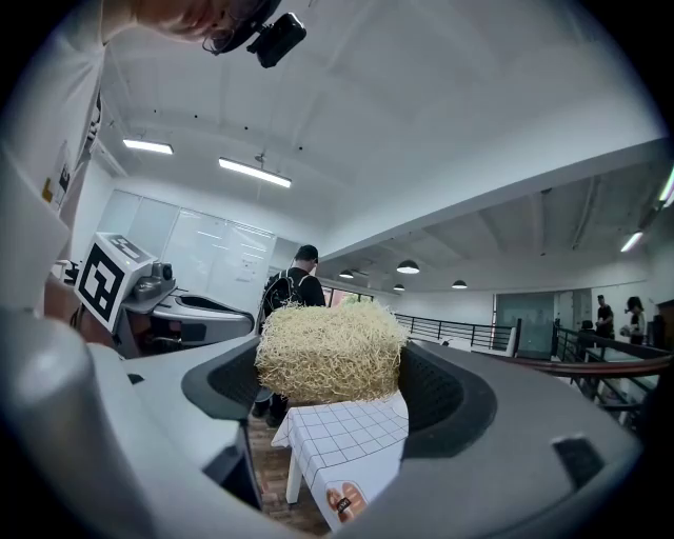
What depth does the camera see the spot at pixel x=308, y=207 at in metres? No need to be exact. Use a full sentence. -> As far as I can tell, the spot at pixel x=308, y=207 is 3.8 meters from the camera.
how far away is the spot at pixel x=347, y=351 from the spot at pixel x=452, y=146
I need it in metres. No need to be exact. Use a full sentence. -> Measured point to point, the spot at pixel x=452, y=146 and the spot at pixel x=347, y=351 are 2.0 meters apart.
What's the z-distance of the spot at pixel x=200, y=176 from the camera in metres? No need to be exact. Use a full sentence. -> The distance from the camera to the spot at pixel x=200, y=176 is 2.6 meters.
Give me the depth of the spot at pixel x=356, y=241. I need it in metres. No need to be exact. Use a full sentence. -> As far as I can tell, the spot at pixel x=356, y=241 is 2.5 meters from the camera.
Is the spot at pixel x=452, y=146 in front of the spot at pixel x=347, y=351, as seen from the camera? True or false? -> False.
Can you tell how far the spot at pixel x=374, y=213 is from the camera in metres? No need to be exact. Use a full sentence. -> The picture puts the spot at pixel x=374, y=213 at a depth of 2.2 meters.
